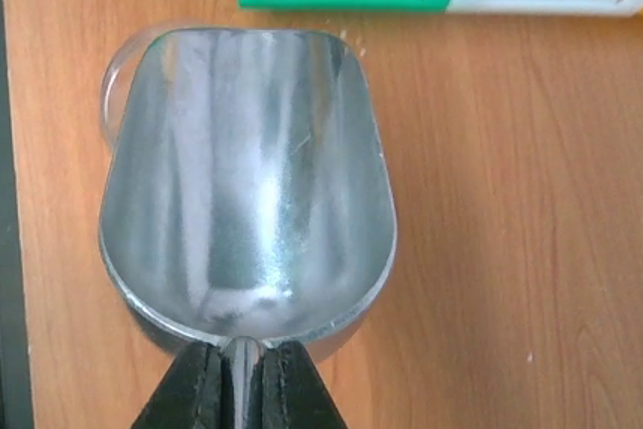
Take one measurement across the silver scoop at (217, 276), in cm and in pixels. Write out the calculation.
Physical size: about 4.8 cm
Edge pixels: (110, 274), (384, 280)
Size in pixels = sqrt((384 - 110)^2 + (280 - 274)^2) = 274 px
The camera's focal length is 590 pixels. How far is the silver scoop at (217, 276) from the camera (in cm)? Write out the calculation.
Depth = focal length * physical size / size in pixels = 590 * 4.8 / 274 = 10.3 cm
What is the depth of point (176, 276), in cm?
10.4
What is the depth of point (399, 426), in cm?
32.5
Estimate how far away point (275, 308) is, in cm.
10.3
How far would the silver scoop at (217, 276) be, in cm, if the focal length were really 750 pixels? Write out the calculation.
Depth = focal length * physical size / size in pixels = 750 * 4.8 / 274 = 13.1 cm
